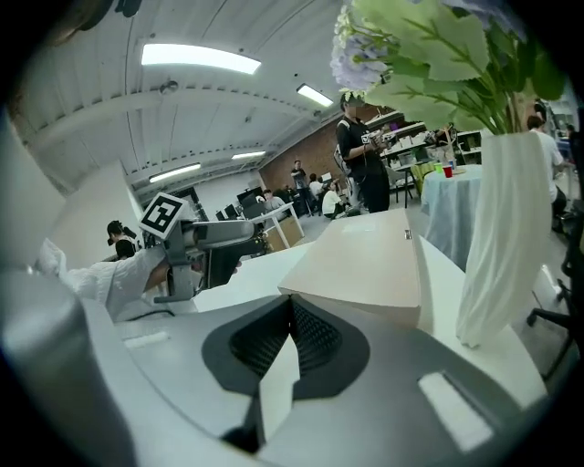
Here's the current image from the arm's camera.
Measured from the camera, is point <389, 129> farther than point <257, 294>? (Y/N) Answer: Y
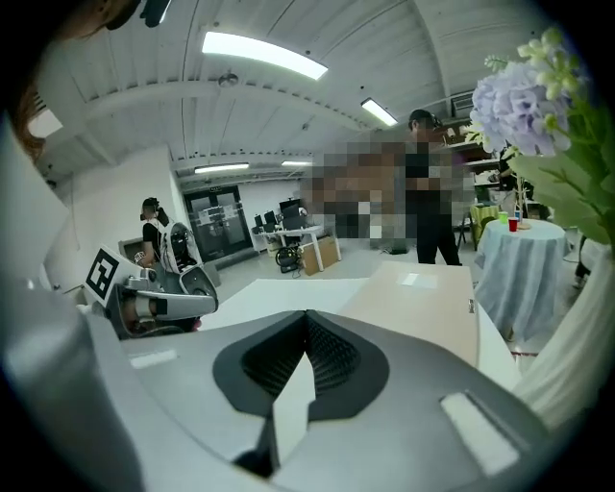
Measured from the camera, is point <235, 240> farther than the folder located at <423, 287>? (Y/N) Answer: Y
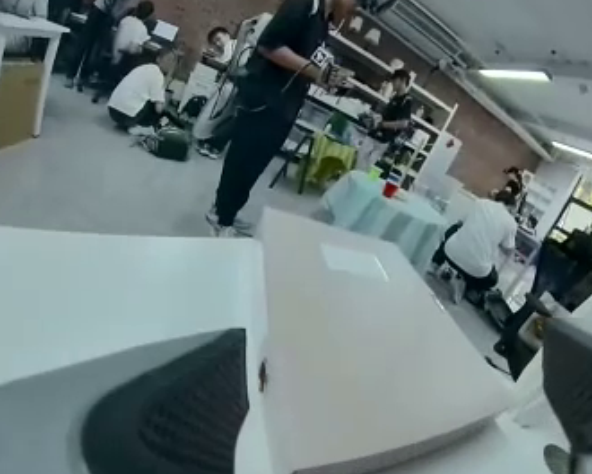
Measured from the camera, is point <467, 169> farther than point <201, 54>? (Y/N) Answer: Y
